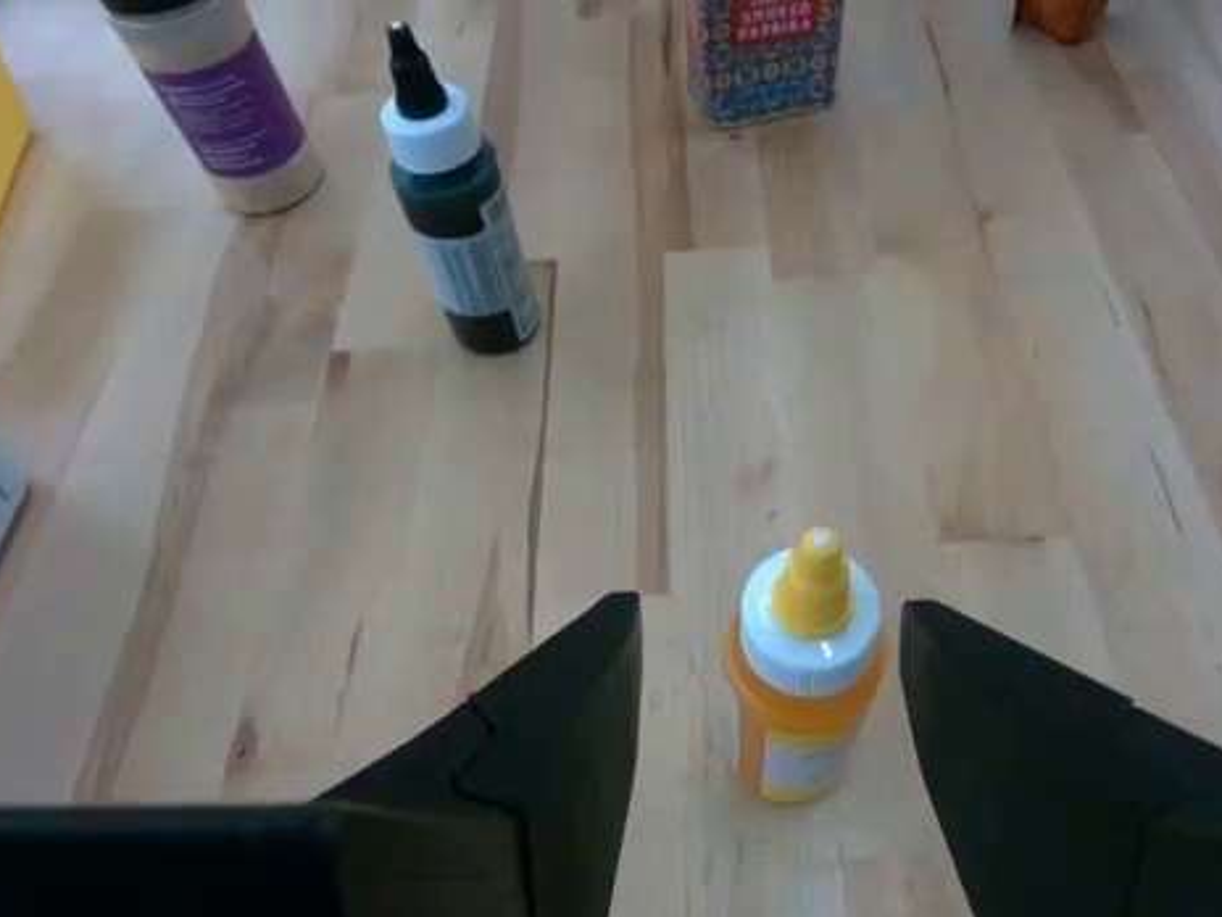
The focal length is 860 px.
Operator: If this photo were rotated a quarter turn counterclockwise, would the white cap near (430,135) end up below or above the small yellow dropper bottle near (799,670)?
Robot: Below
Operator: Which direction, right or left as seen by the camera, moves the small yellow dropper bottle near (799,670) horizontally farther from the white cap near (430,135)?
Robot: Right
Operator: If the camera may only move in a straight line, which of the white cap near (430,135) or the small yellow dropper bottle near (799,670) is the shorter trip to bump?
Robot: The small yellow dropper bottle
